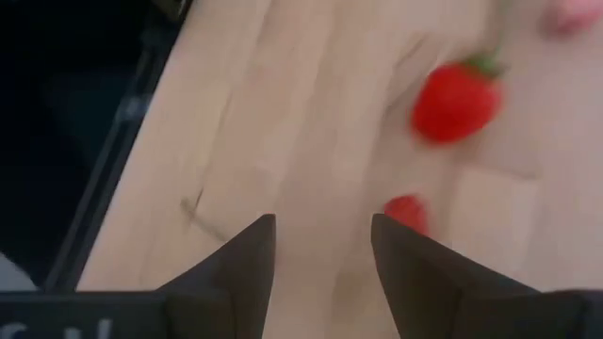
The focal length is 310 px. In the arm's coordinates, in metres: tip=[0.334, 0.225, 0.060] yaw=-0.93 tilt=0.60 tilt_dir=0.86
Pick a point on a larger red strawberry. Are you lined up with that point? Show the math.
Larger red strawberry: pixel (457, 106)
Spot straight below the gripper: (335, 230)
Error right in the picture ≈ 0.063 m
Error up in the picture ≈ 0.061 m
Picture right, in the arm's axes = (cos(yaw), sin(yaw)) = (cos(-0.93), sin(-0.93)) = (0.598, -0.802)
Picture up, in the arm's axes = (-sin(yaw), cos(yaw)) = (0.802, 0.598)
Move = error right × picture right + error up × picture up = 0.063 × (0.598, -0.802) + 0.061 × (0.802, 0.598) = (0.087, -0.014) m
Goal = tip + move = (0.334, 0.225) + (0.087, -0.014) = (0.421, 0.211) m
Length of the move = √(0.087² + (-0.014)²) = 0.088 m
Lined up (within 0.02 m)? 0.088 ≥ 0.02, so no
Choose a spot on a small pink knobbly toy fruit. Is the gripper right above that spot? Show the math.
Small pink knobbly toy fruit: pixel (575, 19)
Spot straight below the gripper: (335, 230)
Error right in the picture ≈ 0.135 m
Error up in the picture ≈ 0.116 m
Picture right, in the arm's axes = (cos(yaw), sin(yaw)) = (cos(-0.93), sin(-0.93)) = (0.598, -0.802)
Picture up, in the arm's axes = (-sin(yaw), cos(yaw)) = (0.802, 0.598)
Move = error right × picture right + error up × picture up = 0.135 × (0.598, -0.802) + 0.116 × (0.802, 0.598) = (0.174, -0.039) m
Goal = tip + move = (0.334, 0.225) + (0.174, -0.039) = (0.508, 0.186) m
Length of the move = √(0.174² + (-0.039)²) = 0.178 m
Lined up (within 0.02 m)? 0.178 ≥ 0.02, so no
